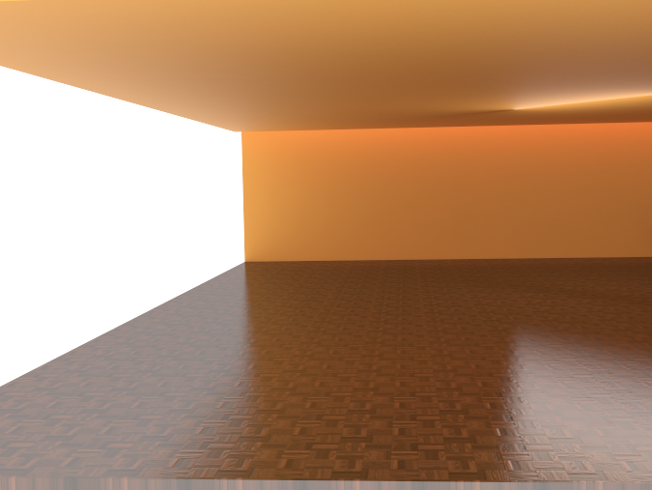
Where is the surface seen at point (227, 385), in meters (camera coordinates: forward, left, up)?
(4.52, 0.52, -0.74)

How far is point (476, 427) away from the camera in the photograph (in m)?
3.65

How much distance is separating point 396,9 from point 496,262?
7792 millimetres

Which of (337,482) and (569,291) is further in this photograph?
(569,291)

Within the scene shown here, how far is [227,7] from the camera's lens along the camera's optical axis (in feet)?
10.5

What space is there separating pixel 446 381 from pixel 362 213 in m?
6.97

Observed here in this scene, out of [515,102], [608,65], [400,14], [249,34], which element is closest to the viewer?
[400,14]

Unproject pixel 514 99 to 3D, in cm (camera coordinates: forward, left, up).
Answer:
(712, -157, 122)

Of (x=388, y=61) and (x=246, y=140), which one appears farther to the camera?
(x=246, y=140)

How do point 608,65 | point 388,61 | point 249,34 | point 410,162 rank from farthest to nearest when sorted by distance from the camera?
point 410,162, point 608,65, point 388,61, point 249,34

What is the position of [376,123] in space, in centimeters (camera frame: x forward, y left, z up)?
(982, -58, 140)

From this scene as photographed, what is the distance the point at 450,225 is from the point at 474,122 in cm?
176

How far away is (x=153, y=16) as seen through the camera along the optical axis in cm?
335

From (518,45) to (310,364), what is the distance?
2112 mm

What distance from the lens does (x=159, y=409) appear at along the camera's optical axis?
13.3ft

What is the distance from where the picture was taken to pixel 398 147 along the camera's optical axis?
1126 centimetres

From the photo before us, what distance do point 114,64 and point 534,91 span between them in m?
3.32

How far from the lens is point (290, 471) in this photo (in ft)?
10.4

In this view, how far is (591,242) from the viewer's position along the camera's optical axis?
36.5 ft

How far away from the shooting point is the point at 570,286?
8246 mm

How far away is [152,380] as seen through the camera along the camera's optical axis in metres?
4.67

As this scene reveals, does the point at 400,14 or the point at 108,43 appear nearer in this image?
the point at 400,14

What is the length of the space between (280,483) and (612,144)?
358 inches
